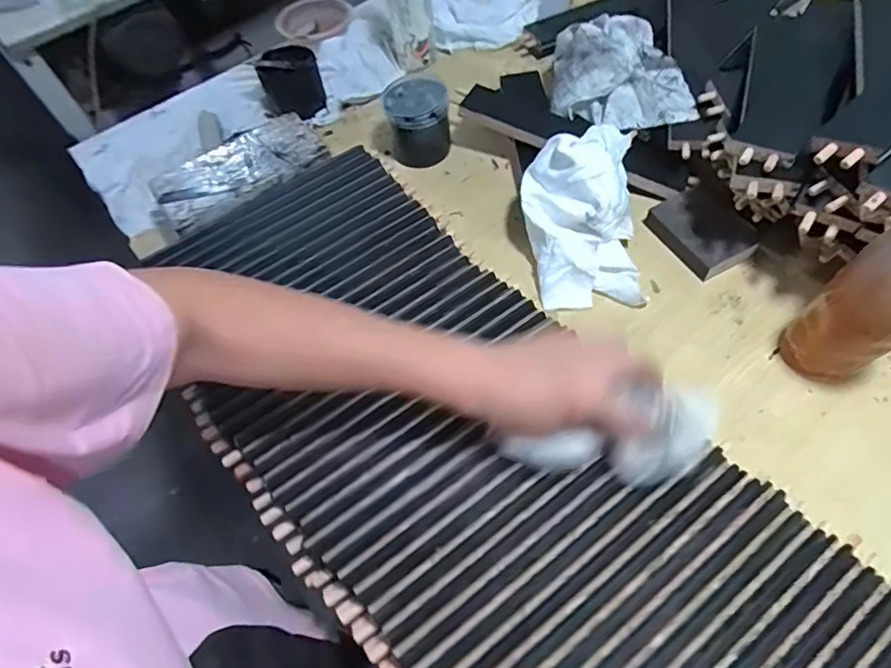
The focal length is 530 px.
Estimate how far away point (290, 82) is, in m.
0.744
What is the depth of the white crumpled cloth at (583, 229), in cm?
55.6
